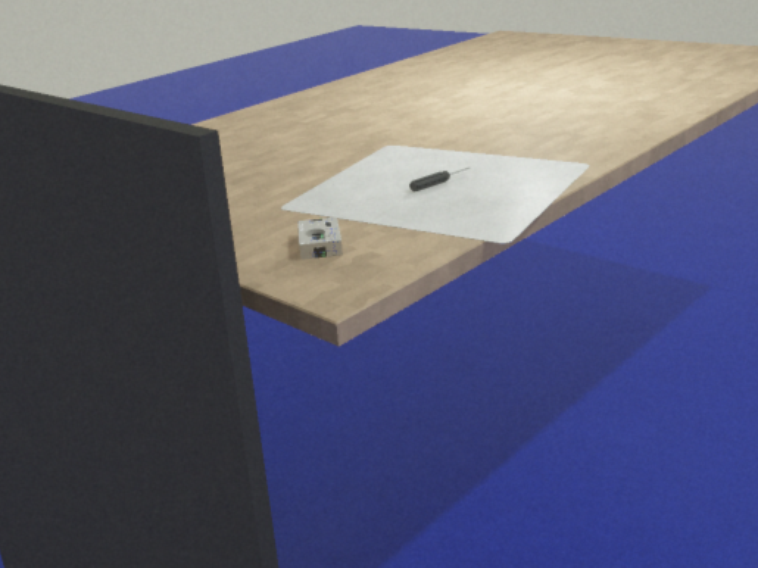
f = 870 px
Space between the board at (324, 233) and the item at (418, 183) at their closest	6.2 in
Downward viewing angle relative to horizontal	26°
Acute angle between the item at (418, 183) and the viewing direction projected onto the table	54°
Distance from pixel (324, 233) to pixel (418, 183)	8.2 in
